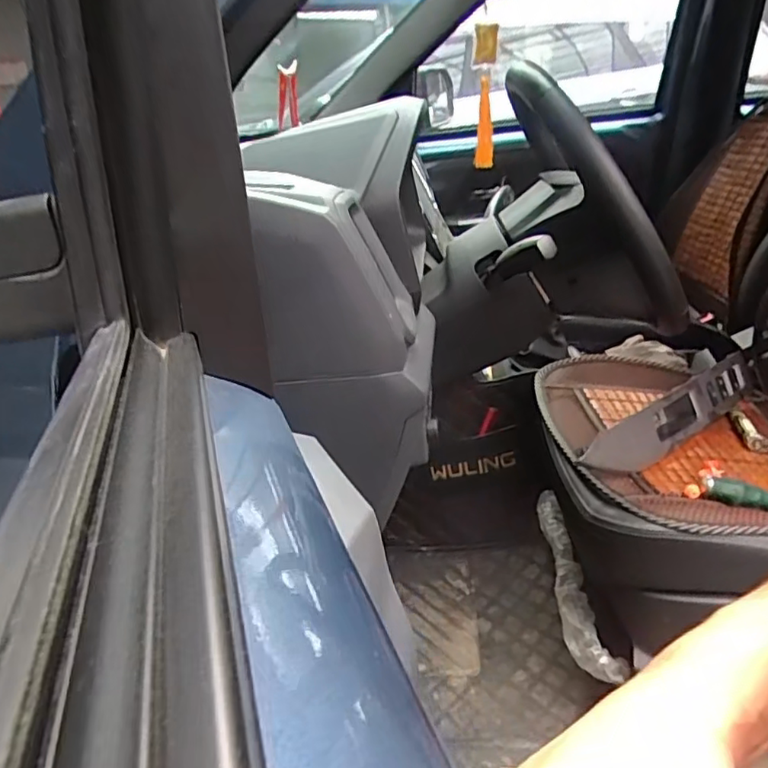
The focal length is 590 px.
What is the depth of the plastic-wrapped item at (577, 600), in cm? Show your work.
Endpoints: (539, 494), (622, 684)
True size ≈ 31.7 cm
Apparent size = √((622 − 539)² + (684 − 494)²) = 207 px
Depth = focal length × true size / apparent size = 590 × 31.7 / 207 = 90.4 cm
